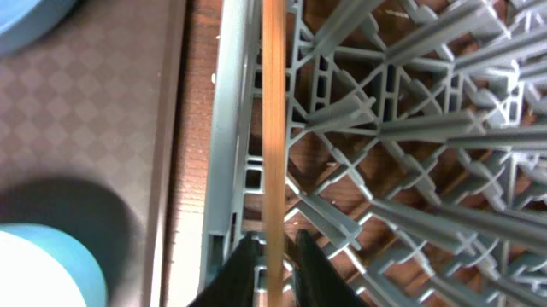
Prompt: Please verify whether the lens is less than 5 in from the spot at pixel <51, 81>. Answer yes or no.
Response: No.

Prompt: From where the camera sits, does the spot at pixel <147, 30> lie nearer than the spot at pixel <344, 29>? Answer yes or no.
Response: No.

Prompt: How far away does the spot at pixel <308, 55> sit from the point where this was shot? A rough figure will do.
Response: 7 in.

